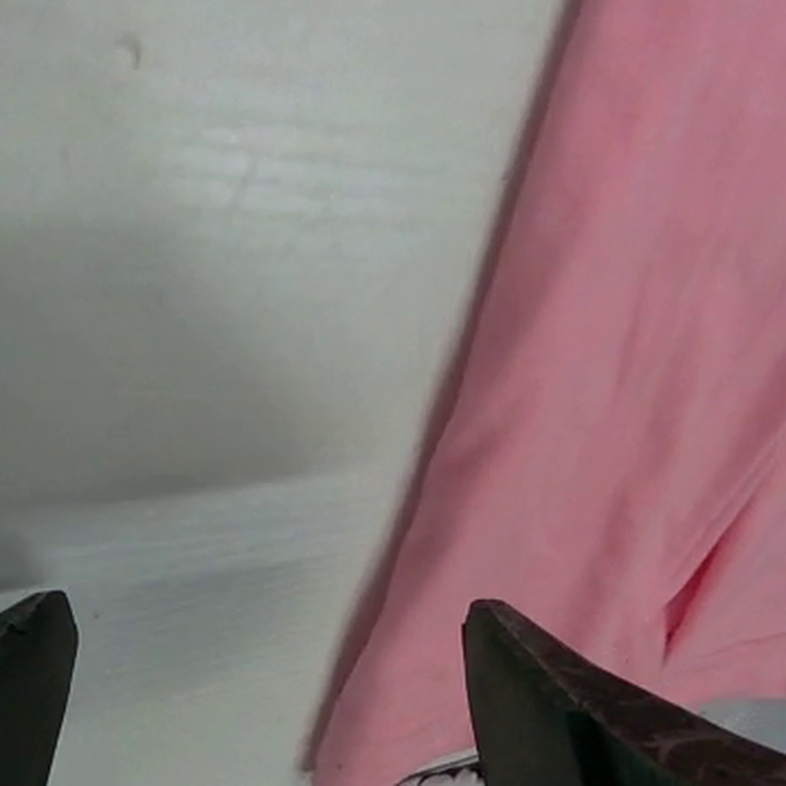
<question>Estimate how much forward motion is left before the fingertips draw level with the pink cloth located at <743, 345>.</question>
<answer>7.6 centimeters along the approach axis.</answer>
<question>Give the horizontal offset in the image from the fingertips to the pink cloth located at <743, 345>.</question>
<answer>About 10.9 centimeters to the right, I think.</answer>
